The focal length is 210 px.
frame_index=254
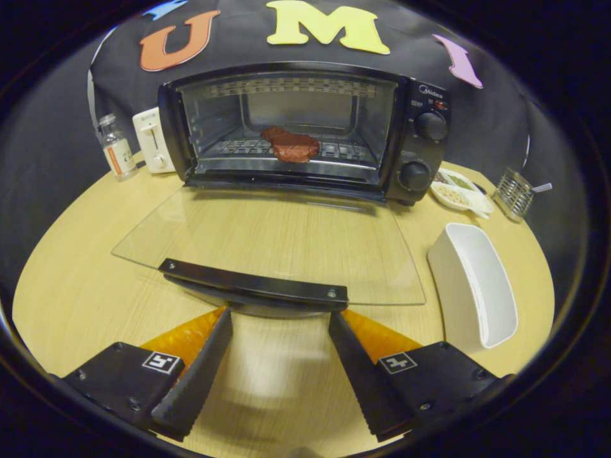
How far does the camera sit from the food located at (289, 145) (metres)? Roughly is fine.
Roughly 0.24m.
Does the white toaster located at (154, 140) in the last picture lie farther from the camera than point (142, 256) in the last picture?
yes
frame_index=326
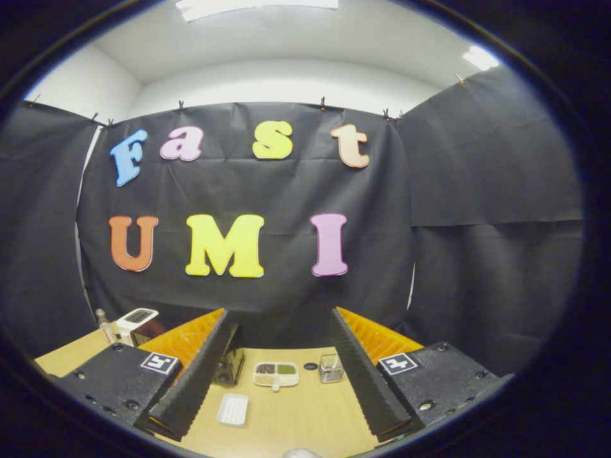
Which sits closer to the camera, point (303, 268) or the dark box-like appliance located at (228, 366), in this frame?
The dark box-like appliance located at (228, 366) is the nearer one.
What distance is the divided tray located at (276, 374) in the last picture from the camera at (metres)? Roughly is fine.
Depth: 0.52m.
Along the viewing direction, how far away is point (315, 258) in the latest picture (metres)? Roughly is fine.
0.88m from the camera.
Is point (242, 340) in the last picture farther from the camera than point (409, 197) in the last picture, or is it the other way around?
Point (409, 197) in the last picture, it's more distant.
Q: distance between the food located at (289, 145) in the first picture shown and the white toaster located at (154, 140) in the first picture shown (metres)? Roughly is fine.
Estimated: 0.27m.
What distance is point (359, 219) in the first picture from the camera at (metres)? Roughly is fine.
Around 0.23m.
